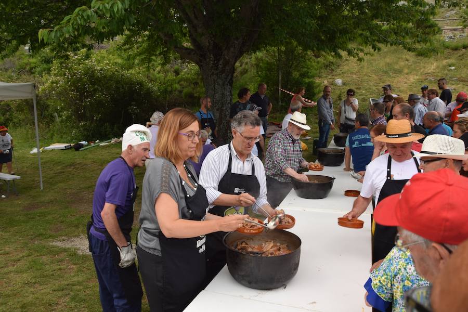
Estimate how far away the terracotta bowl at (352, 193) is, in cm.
414.5
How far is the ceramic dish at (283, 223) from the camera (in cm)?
273.2
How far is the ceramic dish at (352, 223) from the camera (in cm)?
293.0
